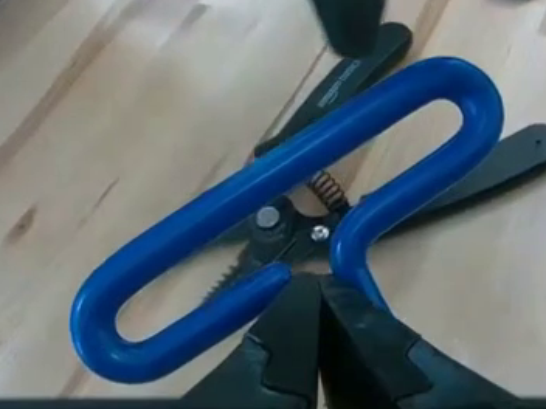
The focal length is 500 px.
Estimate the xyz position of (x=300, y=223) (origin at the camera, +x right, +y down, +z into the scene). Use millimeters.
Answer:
(10, 7, 189)

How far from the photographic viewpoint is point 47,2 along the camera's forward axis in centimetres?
31.6

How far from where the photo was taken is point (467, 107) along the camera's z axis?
0.105 meters

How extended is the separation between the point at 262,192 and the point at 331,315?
29 millimetres

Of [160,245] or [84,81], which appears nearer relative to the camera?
[160,245]

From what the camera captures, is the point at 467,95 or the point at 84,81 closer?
the point at 467,95

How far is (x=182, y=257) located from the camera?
100 millimetres

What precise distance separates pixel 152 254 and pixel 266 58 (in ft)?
0.569

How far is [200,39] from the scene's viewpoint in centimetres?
26.6

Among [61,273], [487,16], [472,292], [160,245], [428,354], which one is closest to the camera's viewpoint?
[428,354]

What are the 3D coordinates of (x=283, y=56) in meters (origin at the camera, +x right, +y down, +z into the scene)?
(0.005, -0.073, 0.247)

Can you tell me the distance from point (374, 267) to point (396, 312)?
0.059ft

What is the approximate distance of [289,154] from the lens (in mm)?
102

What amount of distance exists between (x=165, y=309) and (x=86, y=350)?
94 mm

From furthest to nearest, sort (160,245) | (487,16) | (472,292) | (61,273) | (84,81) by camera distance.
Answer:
(84,81)
(487,16)
(61,273)
(472,292)
(160,245)

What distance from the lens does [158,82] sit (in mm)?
255

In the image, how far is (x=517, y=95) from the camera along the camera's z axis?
207mm

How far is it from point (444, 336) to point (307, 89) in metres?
0.125

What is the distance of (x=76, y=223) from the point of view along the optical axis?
21.8 centimetres

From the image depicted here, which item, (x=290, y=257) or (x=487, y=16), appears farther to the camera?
(x=487, y=16)

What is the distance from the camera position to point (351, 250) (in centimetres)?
10.2

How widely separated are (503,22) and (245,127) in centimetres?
12.8

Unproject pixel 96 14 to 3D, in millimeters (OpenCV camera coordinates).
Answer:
(-105, -113, 297)
